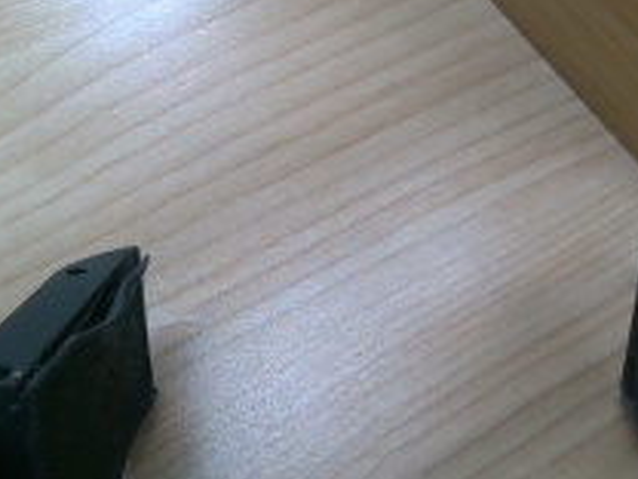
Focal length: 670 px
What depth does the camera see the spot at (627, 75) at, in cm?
Approximately 12.1 cm

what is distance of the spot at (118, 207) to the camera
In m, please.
Approximately 0.122 m

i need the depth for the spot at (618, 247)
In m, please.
Approximately 0.118 m

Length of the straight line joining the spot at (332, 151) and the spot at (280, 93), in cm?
Approximately 1.8 cm

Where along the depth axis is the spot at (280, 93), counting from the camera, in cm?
Approximately 13.6 cm

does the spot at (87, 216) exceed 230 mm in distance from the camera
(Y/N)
N

